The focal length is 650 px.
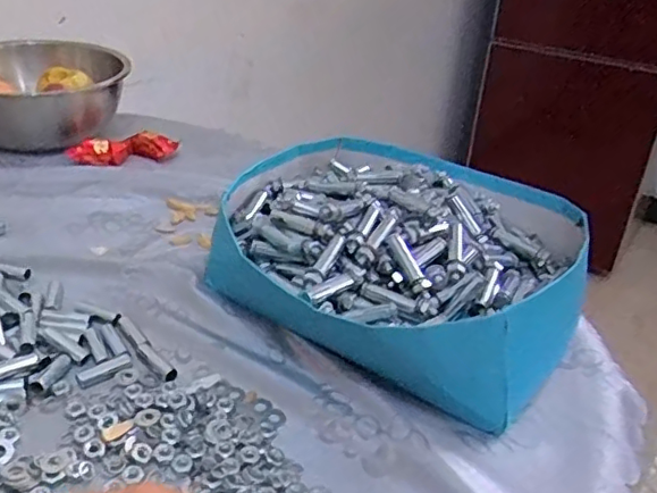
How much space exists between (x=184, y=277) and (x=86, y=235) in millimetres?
133

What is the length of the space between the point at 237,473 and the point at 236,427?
0.125ft

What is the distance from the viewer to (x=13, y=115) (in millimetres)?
766

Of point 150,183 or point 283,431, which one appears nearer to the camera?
point 283,431

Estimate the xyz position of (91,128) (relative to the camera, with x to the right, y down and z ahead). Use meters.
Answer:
(-0.300, -0.148, 0.808)

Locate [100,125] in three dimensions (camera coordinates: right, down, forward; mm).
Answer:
(-291, -154, 816)

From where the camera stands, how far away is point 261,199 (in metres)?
0.568

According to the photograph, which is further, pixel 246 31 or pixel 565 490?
pixel 246 31

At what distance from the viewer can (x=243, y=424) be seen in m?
0.433

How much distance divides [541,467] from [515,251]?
0.184m

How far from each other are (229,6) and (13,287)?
34.20 inches

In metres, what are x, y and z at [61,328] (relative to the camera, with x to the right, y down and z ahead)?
(-0.206, 0.064, 0.493)

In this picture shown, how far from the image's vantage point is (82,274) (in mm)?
571

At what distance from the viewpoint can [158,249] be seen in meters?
0.614

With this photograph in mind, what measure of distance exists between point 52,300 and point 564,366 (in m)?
0.420

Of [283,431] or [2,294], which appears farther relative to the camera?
[2,294]

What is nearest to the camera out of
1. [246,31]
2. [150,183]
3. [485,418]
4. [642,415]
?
[485,418]

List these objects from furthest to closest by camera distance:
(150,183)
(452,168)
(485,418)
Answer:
(150,183) > (452,168) > (485,418)

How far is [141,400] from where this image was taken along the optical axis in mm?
444

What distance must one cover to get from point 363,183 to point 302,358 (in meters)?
0.160

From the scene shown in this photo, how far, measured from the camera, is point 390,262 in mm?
477

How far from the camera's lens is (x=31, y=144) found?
787mm

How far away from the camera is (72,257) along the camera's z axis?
0.596 meters
